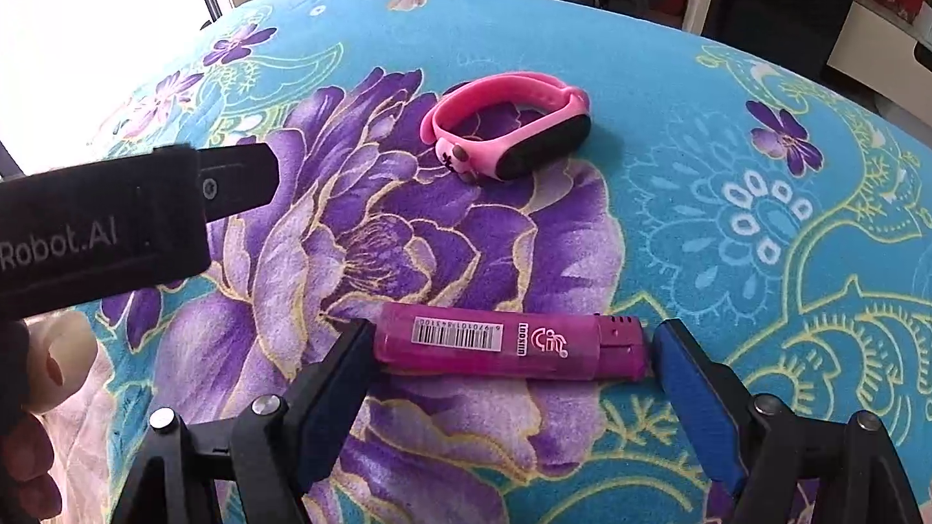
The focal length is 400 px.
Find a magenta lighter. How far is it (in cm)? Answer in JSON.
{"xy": [508, 348], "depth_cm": 10.8}
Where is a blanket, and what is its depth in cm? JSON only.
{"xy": [741, 160], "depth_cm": 15.3}
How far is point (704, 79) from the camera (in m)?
0.183
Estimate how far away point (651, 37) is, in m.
0.209
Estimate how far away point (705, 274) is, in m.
0.126
